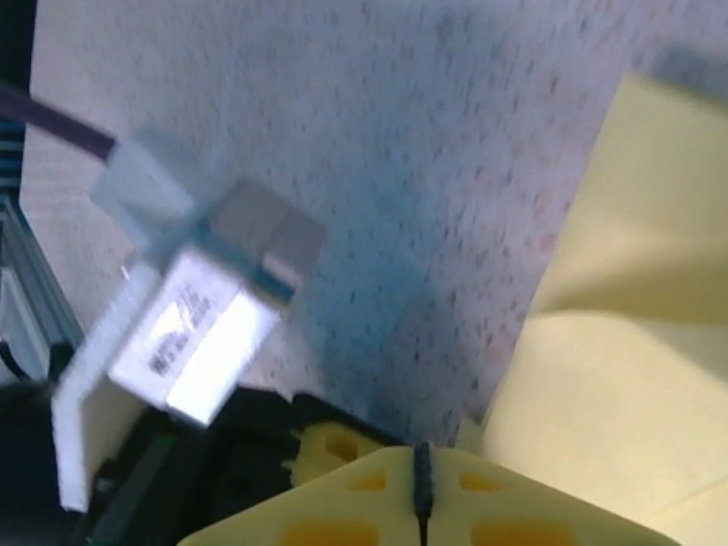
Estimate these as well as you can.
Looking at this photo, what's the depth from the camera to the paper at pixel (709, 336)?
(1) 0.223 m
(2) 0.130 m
2
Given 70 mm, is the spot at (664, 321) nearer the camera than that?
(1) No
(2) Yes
1
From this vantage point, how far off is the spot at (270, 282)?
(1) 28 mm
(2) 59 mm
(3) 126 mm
3
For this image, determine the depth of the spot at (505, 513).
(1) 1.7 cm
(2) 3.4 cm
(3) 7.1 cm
3
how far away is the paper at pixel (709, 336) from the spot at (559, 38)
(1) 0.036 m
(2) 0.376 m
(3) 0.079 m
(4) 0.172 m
3
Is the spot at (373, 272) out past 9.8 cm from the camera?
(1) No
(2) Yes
2
